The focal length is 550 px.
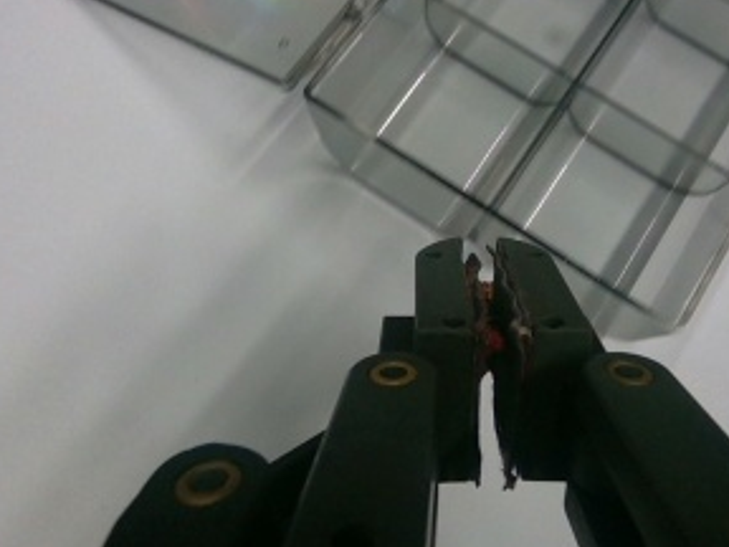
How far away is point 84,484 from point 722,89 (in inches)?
10.35

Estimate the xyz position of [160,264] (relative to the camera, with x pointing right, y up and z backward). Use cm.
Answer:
(-6.9, 0.3, -19.7)

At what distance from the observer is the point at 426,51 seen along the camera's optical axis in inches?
7.97

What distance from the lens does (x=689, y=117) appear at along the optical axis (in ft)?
0.631

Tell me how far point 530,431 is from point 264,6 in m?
0.201

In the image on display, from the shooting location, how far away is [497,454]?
0.175 metres

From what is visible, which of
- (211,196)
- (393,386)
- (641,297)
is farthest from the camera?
(211,196)

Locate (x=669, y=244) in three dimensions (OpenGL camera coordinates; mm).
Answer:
(109, 10, -184)

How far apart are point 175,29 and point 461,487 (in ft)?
0.648

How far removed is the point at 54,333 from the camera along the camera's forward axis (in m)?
0.195

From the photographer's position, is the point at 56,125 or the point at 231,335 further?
the point at 56,125

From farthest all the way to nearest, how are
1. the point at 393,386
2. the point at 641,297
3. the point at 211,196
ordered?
the point at 211,196, the point at 641,297, the point at 393,386

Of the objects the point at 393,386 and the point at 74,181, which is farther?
the point at 74,181

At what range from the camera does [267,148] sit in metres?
0.204

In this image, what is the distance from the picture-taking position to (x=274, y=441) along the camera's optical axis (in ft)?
0.596

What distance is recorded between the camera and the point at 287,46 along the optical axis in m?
0.211

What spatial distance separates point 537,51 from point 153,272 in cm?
16.3

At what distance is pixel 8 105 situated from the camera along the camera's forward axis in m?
0.215

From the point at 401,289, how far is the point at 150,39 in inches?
5.38

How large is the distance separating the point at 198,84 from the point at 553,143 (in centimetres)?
13.4

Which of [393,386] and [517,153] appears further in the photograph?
[517,153]

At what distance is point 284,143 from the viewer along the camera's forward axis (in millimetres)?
204

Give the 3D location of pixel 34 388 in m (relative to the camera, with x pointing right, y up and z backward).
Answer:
(-0.107, -0.038, -0.192)
